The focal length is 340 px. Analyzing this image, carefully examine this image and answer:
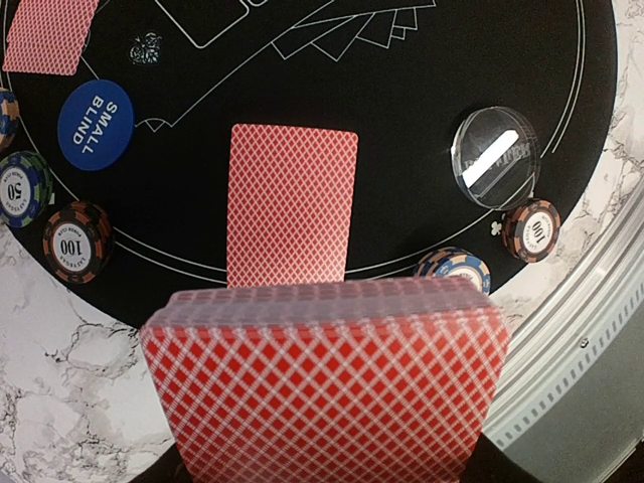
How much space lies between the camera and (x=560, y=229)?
0.20m

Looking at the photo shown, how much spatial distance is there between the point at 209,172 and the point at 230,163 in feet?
0.04

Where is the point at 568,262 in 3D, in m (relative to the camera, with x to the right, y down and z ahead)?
(0.180, 0.010, 0.212)

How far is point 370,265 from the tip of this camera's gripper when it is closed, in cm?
10.5

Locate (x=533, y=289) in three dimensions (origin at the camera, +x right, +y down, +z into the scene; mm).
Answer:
(148, 29, 212)

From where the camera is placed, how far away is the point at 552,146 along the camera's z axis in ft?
0.60

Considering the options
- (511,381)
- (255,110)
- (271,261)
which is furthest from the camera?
(511,381)

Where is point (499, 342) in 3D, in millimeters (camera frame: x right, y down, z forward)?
(30, 16, 53)

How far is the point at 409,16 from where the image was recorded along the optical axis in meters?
0.15

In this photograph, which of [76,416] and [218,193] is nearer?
[218,193]

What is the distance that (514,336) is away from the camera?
222 mm

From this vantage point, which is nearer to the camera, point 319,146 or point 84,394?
point 319,146

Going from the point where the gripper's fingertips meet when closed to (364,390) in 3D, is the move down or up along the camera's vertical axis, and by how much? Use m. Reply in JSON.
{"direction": "up", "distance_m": 0.030}

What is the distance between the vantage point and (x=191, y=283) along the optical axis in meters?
0.17

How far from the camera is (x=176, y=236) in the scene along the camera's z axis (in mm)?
166

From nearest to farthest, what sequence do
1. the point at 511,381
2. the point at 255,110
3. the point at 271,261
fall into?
1. the point at 255,110
2. the point at 271,261
3. the point at 511,381

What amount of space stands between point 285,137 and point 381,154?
1.97 inches

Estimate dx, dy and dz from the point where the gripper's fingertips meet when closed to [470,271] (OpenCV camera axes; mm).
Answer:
(73, -41, 73)

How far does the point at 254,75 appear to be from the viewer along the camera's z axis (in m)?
0.15

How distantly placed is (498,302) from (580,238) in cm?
8.6

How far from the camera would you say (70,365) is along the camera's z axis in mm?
178

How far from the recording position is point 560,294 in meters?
0.22

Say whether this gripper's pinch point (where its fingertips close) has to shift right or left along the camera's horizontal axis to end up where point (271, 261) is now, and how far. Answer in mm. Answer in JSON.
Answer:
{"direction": "left", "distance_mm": 31}

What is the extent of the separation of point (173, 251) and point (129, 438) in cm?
16.3

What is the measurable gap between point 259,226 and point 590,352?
1.044 ft

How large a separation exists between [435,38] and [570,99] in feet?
0.35
